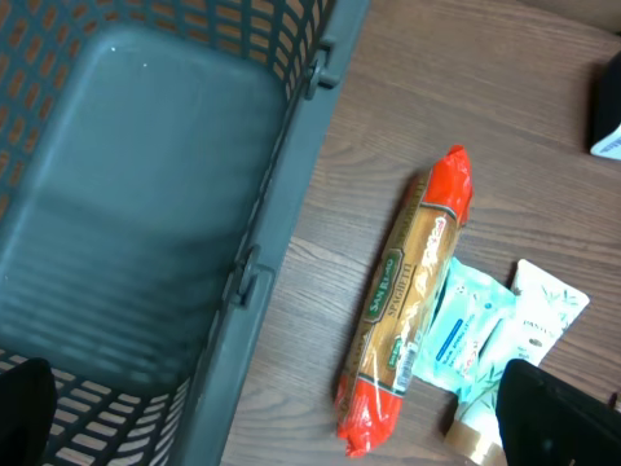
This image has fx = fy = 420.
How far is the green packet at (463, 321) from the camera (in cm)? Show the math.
True size ≈ 12.5 cm
Opposite edges: (433, 383), (487, 274)
Size in the image = √((487 - 433)² + (383 - 274)²) = 122 px
Depth = focal length × true size / size in the image = 420 × 12.5 / 122 = 43.0 cm
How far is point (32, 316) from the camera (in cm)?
41.3
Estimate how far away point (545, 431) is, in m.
0.078
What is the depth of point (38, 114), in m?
0.409
